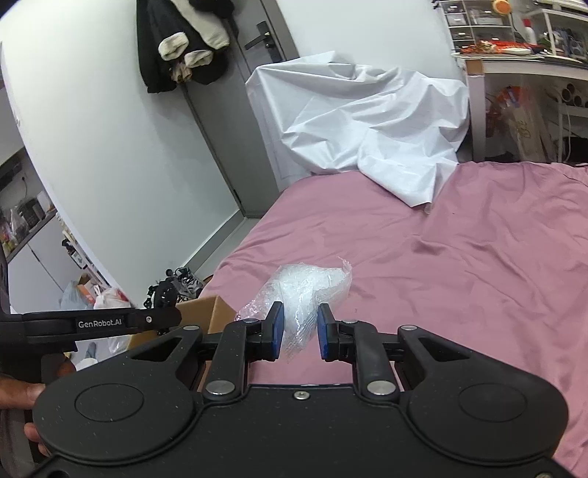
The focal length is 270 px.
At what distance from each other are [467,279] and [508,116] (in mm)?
715

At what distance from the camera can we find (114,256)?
112.4cm

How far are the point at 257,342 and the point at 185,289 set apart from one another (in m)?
1.284

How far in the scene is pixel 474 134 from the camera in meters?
0.591

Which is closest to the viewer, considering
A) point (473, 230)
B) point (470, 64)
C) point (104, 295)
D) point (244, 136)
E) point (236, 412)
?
point (236, 412)

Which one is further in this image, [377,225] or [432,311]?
[377,225]

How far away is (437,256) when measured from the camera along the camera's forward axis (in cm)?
35.4

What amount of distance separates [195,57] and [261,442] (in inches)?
52.10

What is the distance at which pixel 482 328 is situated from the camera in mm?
238

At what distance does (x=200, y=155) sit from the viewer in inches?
59.95

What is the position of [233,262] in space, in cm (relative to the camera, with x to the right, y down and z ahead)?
(-13.3, 3.9, 53.0)

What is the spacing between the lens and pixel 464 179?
45.7 centimetres

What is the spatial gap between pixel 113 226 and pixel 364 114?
120.7 cm

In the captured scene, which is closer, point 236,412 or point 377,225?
point 236,412

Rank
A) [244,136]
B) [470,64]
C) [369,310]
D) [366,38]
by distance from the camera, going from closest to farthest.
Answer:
1. [369,310]
2. [470,64]
3. [366,38]
4. [244,136]

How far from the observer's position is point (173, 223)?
4.614ft

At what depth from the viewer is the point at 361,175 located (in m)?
0.617

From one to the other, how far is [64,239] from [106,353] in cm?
69.1

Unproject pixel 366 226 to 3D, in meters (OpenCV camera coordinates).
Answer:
(0.116, -0.028, 0.476)

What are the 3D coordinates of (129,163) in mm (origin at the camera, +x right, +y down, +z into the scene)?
(-871, -403, 1157)

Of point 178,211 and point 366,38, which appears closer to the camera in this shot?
point 366,38

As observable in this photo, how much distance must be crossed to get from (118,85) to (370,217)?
1.414 m

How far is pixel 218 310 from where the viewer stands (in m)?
0.303
